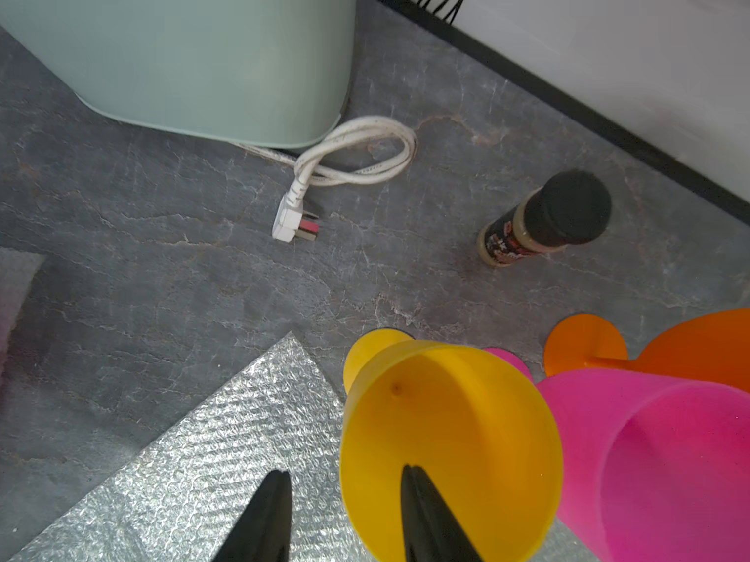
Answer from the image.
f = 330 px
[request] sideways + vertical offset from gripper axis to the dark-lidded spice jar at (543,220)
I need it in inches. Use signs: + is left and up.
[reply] (-4.5, 1.5)
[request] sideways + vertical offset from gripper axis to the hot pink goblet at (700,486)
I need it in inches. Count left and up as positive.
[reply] (-6.5, -2.2)
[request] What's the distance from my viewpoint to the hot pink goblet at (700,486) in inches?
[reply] 6.1
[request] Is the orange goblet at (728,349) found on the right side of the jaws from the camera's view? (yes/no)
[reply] yes
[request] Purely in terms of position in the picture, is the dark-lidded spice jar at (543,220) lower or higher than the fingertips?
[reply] higher
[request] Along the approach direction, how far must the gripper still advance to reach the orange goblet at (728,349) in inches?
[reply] 3.0
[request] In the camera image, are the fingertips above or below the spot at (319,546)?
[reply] above
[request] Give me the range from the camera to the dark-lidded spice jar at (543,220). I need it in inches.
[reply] 7.7
